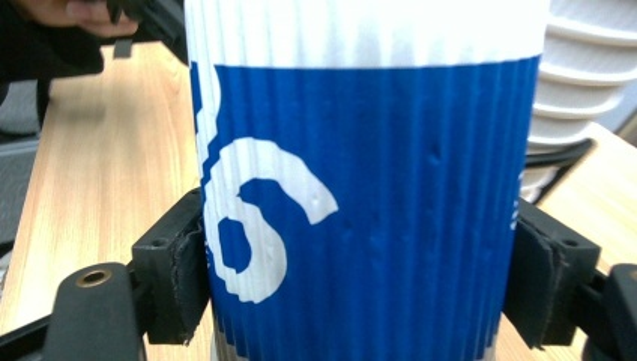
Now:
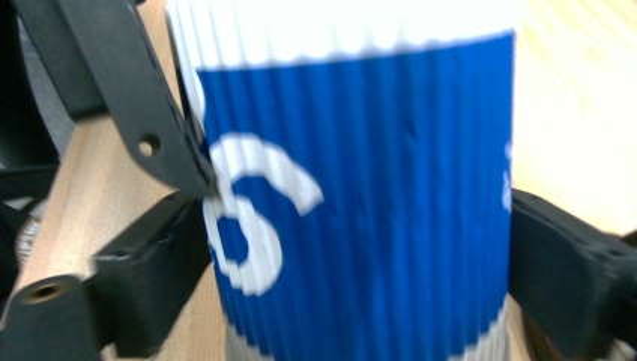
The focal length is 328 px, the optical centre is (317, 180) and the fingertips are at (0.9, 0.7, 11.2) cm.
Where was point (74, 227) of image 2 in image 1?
[39, 253]
